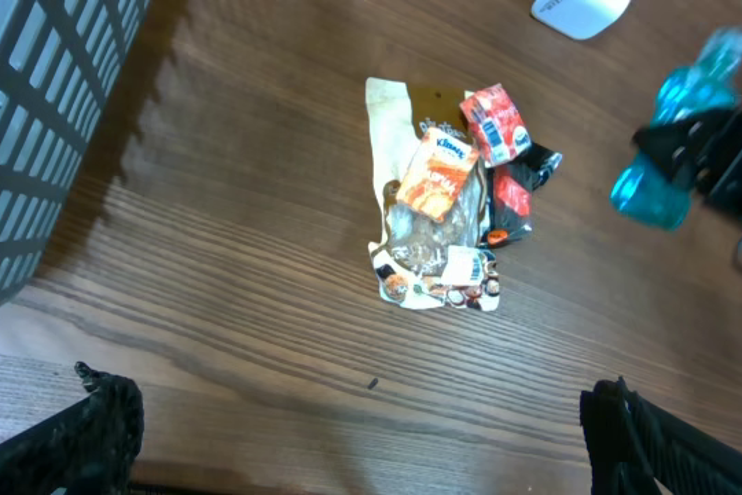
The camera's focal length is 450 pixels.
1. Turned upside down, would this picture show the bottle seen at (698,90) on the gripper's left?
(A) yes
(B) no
A
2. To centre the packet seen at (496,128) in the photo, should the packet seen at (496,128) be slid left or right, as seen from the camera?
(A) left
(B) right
A
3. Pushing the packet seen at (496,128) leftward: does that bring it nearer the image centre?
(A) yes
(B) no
A
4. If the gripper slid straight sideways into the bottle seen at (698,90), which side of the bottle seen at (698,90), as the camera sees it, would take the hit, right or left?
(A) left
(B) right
A
